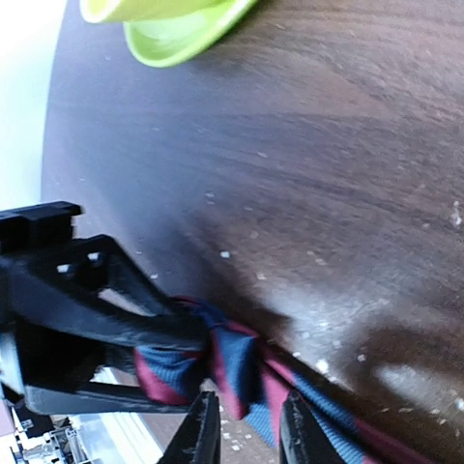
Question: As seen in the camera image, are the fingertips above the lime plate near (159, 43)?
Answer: no

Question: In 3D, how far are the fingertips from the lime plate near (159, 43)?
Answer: 0.168 metres

